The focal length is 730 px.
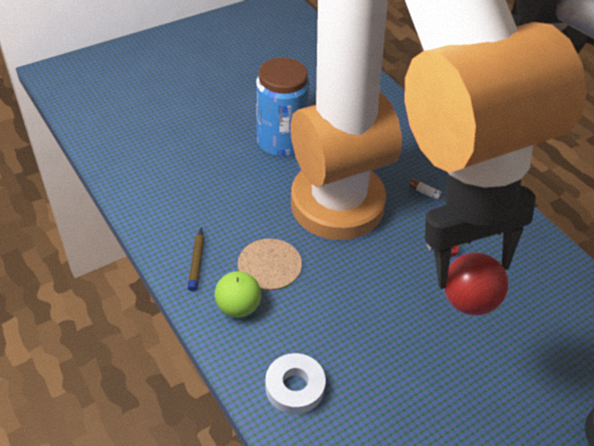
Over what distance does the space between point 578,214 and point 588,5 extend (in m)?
1.322

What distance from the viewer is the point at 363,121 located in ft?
3.047

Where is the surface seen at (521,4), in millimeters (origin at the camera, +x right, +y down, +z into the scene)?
(246, -239, 788)

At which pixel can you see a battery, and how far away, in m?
(425, 189), 1.108 m

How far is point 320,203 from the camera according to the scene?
1046 mm

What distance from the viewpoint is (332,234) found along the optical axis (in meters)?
1.038

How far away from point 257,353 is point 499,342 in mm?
317

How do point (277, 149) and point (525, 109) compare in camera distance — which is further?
point (277, 149)

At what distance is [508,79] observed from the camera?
22.98 inches

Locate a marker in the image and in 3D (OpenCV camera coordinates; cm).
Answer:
[196,261], at (-13.7, 5.3, 99.7)

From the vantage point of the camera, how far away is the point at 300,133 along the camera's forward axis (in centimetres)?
98.0

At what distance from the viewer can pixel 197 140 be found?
1178mm

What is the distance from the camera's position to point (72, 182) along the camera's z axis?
60.12 inches

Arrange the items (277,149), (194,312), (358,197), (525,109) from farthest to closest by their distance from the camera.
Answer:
(277,149)
(358,197)
(194,312)
(525,109)

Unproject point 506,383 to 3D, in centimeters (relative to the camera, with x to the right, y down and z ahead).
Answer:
(26.4, 20.2, 90.4)

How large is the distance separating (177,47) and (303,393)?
0.745 metres

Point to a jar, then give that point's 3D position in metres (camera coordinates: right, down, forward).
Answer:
[279,103], at (-0.025, -0.177, 1.074)

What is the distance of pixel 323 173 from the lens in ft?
3.107

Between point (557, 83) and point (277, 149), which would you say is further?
point (277, 149)

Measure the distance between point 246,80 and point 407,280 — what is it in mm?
499
